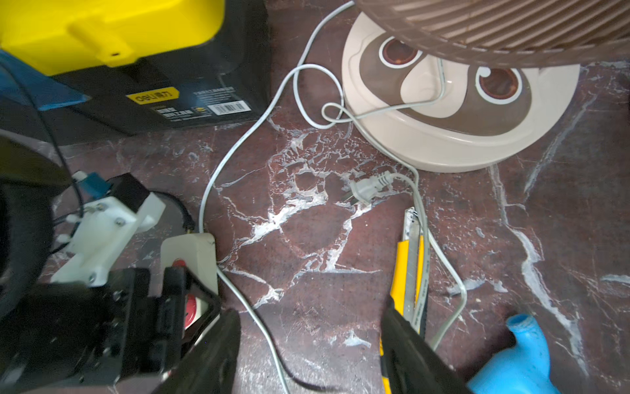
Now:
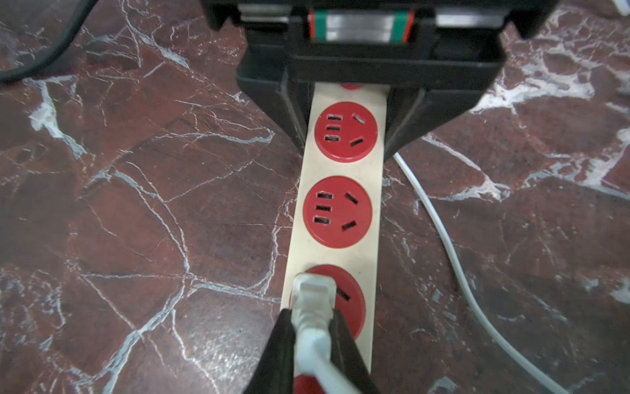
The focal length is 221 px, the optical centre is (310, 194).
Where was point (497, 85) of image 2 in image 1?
[269, 213]
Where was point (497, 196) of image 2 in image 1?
[277, 298]
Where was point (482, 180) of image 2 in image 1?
[267, 289]
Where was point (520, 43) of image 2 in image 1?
[280, 173]
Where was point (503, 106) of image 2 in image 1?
[274, 228]
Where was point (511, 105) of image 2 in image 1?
[279, 226]
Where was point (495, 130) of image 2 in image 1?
[271, 249]
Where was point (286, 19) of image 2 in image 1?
moved
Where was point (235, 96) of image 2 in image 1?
hidden
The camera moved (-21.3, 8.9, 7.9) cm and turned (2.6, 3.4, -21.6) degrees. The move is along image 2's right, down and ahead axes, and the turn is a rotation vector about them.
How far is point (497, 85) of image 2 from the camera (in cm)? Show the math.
Same point in image 1: (269, 213)
Lens distortion: small, but non-square pixels can throw off triangulation
Depth ≈ 17.2 cm
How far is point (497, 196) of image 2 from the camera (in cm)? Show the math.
Same point in image 1: (277, 298)
Lens distortion: small, but non-square pixels can throw off triangulation
Depth ≈ 15.0 cm
